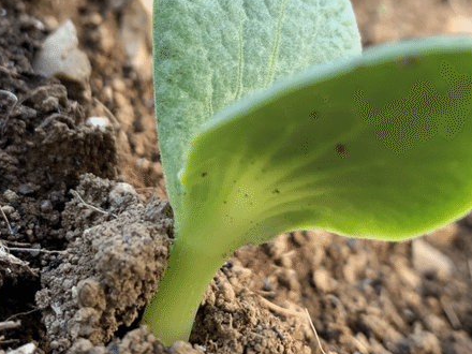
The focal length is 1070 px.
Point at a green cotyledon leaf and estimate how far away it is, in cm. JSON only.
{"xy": [368, 143], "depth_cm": 10.4}
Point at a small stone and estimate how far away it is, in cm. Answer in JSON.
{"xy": [63, 56], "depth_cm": 14.2}
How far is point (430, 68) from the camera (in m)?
0.095
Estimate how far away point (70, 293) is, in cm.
11.2
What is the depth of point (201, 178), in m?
0.107
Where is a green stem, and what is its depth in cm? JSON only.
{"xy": [180, 292], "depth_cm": 11.3}
